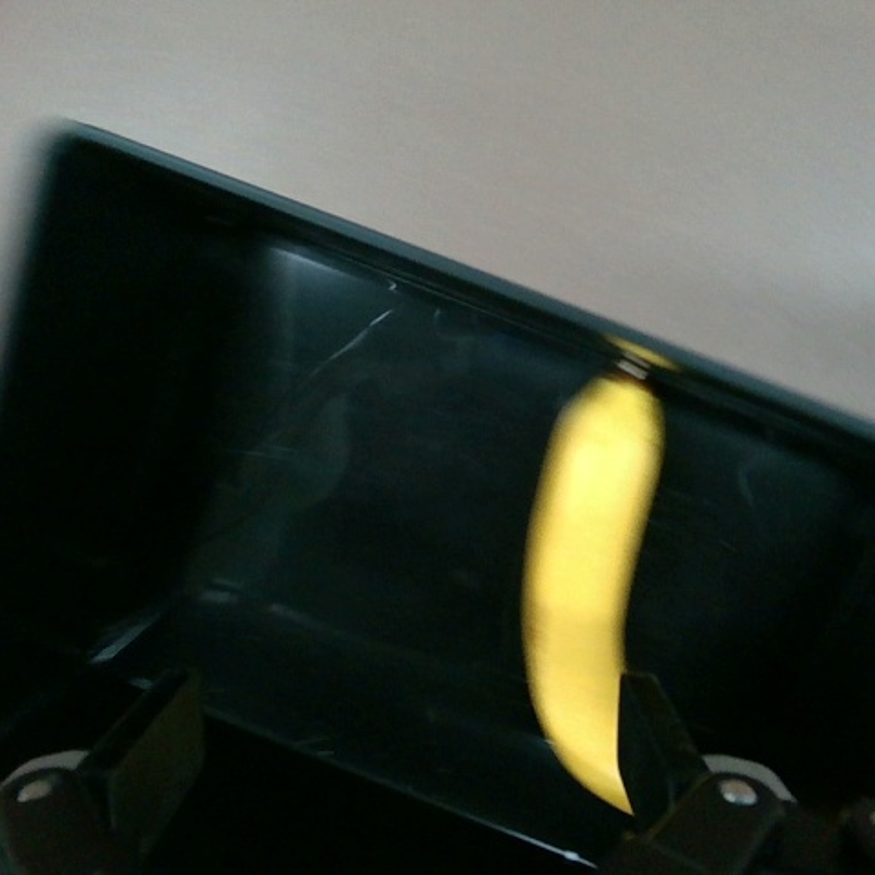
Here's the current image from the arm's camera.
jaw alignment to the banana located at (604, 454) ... right by 0.06 m and up by 0.05 m
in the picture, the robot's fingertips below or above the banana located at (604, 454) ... below
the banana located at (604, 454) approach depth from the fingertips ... 0.09 m
